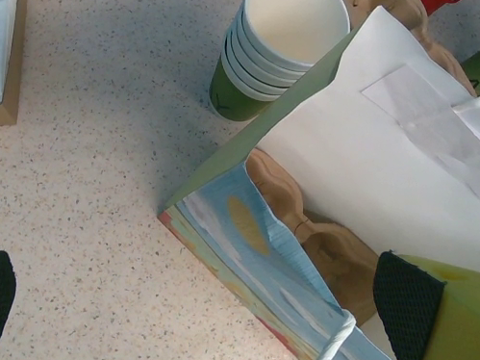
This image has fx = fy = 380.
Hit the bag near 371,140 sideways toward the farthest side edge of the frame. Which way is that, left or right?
left
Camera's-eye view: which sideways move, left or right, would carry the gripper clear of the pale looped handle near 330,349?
left
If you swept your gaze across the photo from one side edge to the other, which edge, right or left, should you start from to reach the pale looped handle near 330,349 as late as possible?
left
